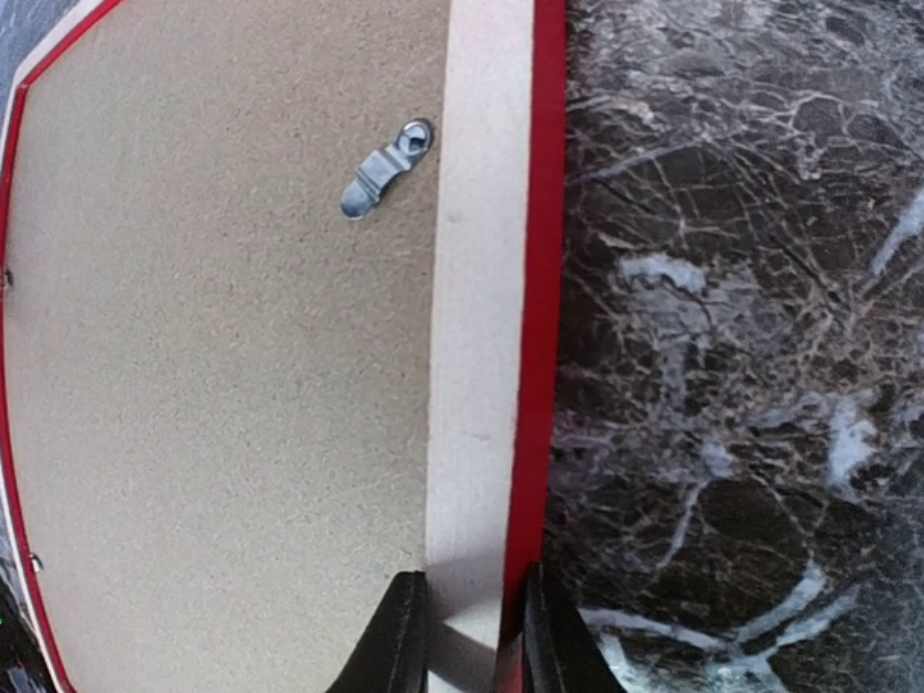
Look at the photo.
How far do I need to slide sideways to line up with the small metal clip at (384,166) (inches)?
left by 0.7 inches
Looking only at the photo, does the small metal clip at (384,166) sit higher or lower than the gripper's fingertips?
higher
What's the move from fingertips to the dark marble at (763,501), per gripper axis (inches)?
right by 2.0 inches, up by 1.0 inches, back by 0.1 inches
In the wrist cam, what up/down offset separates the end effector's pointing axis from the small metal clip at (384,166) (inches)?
up by 2.9 inches
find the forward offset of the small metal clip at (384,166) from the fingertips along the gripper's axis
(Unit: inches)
1.5 inches
